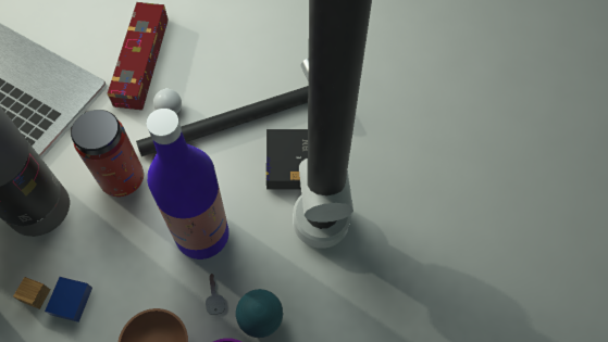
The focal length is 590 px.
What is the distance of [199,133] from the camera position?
2.865 ft

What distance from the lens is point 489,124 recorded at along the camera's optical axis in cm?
91.8

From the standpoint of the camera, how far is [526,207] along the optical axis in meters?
0.857

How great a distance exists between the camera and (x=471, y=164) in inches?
34.87

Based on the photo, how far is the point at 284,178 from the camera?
0.834 metres

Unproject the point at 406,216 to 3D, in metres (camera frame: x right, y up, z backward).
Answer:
(0.145, -0.065, -0.845)

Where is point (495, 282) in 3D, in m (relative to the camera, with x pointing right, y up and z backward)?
(0.258, -0.151, -0.806)

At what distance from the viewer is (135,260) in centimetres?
80.5

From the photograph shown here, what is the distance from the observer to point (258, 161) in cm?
87.8

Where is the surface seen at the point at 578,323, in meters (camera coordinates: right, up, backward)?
(0.358, -0.199, -0.786)

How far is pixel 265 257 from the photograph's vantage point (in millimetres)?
812

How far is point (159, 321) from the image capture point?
75.9cm
